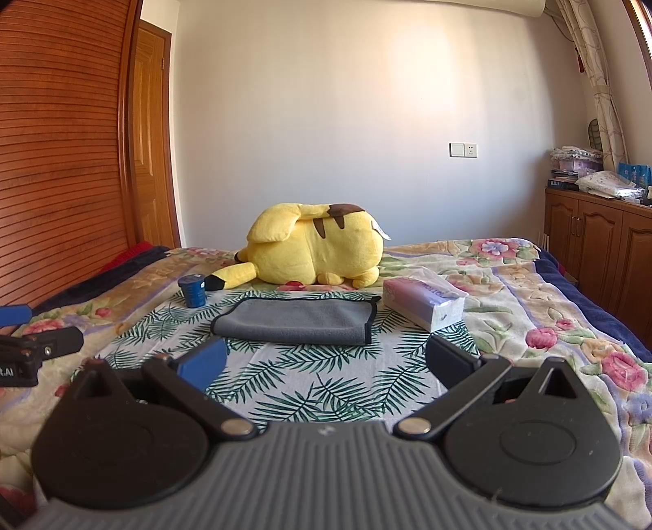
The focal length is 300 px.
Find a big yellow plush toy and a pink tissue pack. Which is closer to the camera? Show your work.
Big yellow plush toy: at (306, 244), depth ≈ 80.3 cm
Pink tissue pack: at (422, 297), depth ≈ 51.7 cm
Depths: 51.7 < 80.3
Closer: pink tissue pack
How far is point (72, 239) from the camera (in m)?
0.682
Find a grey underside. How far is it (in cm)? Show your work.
Position in the image: (288, 321)
Edge pixels: (215, 318), (367, 322)
Apparent span = √((367 − 215)² + (322 − 318)²) = 152 px
Physical span ≈ 27.8 cm
Distance = focal length × physical span ÷ apparent span = 300 × 27.8 ÷ 152 = 54.9 cm
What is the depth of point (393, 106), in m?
1.549
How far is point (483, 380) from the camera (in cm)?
7.0
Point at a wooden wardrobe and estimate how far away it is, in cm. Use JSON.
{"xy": [75, 181], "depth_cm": 67.3}
